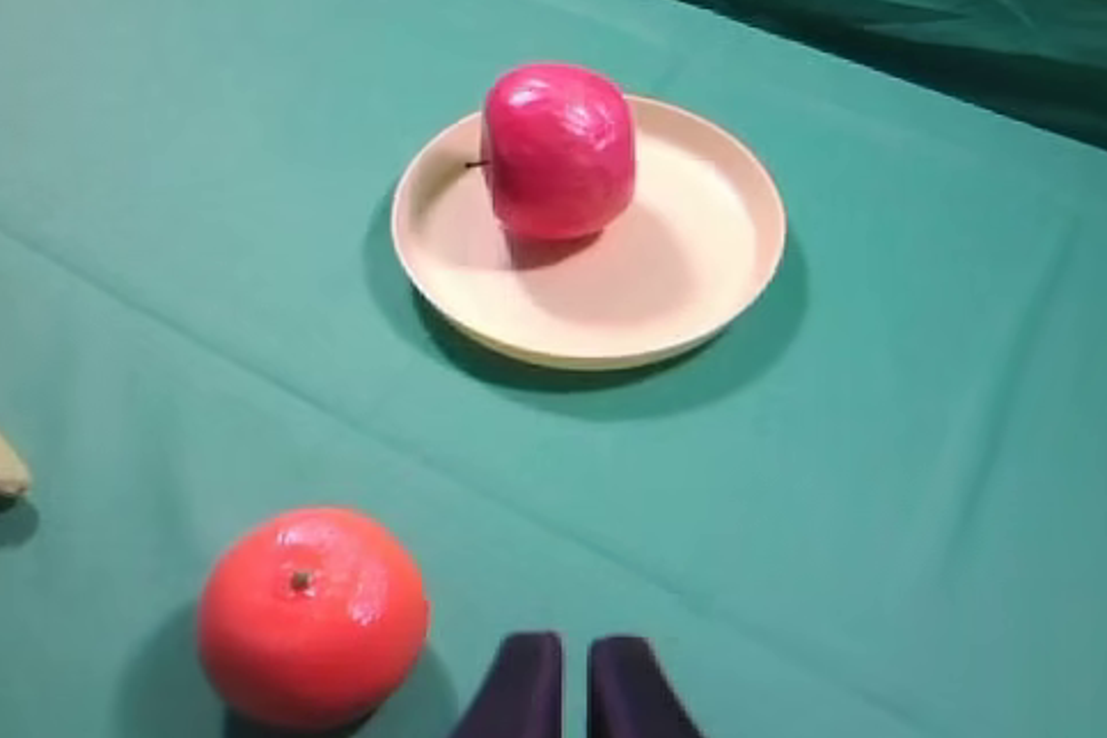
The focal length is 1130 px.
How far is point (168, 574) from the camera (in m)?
0.435
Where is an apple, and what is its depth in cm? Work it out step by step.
Pixel: (558, 147)
Edge pixels: (551, 62), (566, 241)
Size in pixels = sqrt((566 - 551)**2 + (241 - 62)**2) = 180 px
Actual size ~ 7.8 cm
Distance = focal length * actual size / size in pixels = 1130 * 7.8 / 180 = 49.0 cm
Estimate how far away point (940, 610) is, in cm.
43.1
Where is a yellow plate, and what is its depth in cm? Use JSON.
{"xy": [707, 257], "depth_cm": 54.1}
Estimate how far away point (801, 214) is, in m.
0.569
